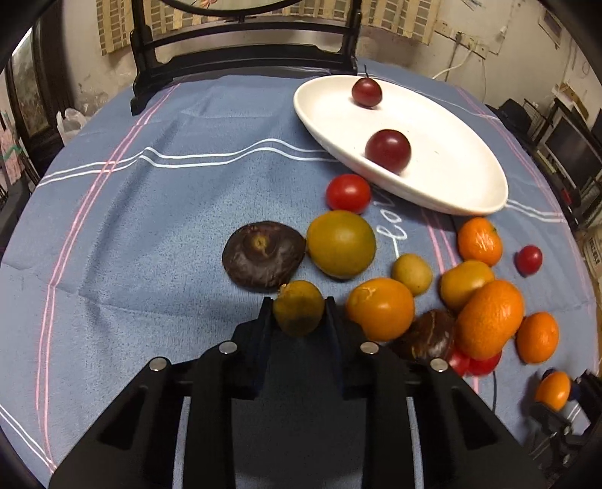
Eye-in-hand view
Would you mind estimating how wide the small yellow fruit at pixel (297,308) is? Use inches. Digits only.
0.9
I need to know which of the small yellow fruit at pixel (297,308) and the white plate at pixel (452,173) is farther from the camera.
white plate
